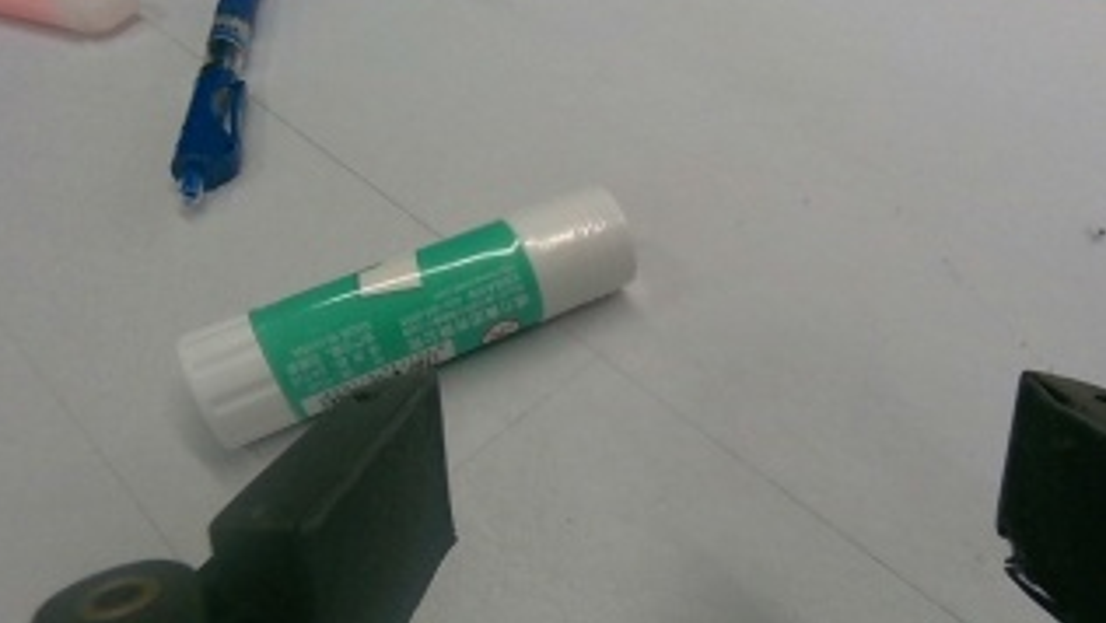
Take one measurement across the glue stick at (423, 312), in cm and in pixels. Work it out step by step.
Real span ≈ 9.6 cm
Edge pixels: (195, 396), (632, 236)
Span in the image = sqrt((632 - 195)^2 + (396 - 236)^2) = 465 px
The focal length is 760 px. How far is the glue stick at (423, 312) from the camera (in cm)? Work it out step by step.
Depth = focal length * real span / span in the image = 760 * 9.6 / 465 = 15.7 cm
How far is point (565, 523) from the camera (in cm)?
15.3
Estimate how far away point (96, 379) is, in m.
0.172
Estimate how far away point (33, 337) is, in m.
0.180
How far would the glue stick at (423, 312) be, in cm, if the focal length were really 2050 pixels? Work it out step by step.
Depth = focal length * real span / span in the image = 2050 * 9.6 / 465 = 42.3 cm
